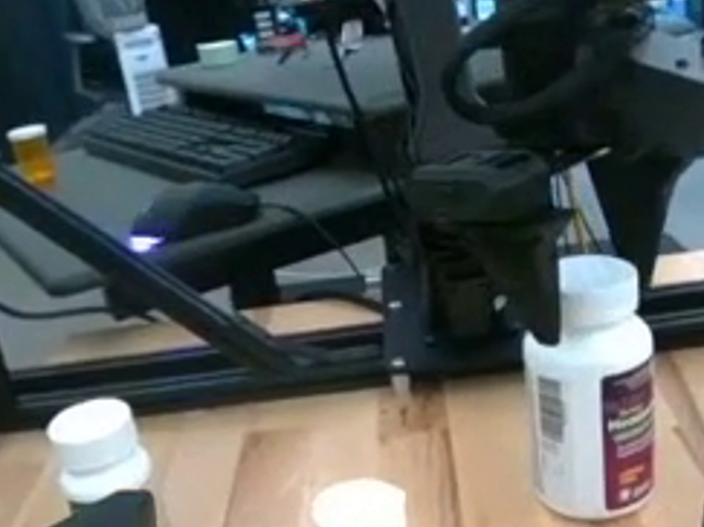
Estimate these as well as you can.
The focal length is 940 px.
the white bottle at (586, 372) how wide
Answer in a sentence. The white bottle at (586, 372) measures 2.3 inches across.
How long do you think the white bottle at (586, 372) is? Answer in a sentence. The real-world length of the white bottle at (586, 372) comes to approximately 5.4 inches.
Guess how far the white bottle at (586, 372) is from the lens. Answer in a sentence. The camera sees the white bottle at (586, 372) at a depth of 18.0 inches.
